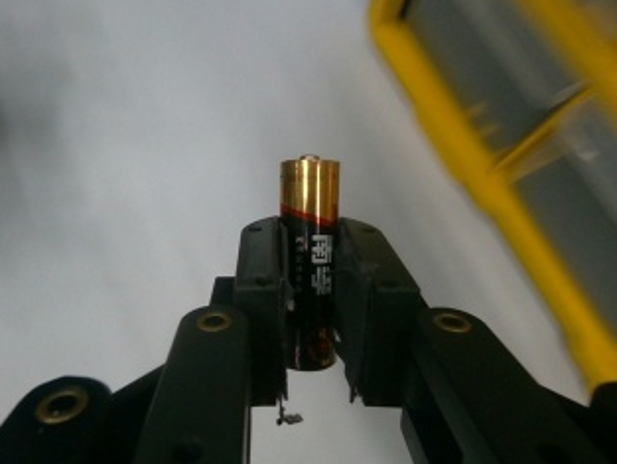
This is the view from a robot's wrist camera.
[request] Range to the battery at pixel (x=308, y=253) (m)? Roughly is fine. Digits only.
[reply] 0.10
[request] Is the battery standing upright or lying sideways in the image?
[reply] The battery appears upright in the image, with its gold end at the top.
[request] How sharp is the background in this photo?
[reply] Blurry and out of focus
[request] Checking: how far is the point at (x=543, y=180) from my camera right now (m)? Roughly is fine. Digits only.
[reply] 0.23
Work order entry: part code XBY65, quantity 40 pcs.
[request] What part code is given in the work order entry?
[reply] Part code XBY65
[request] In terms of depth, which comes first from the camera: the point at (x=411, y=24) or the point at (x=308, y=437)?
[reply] point at (x=308, y=437)
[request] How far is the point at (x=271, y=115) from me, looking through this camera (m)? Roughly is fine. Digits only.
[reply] 0.29
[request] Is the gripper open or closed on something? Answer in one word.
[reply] Closed
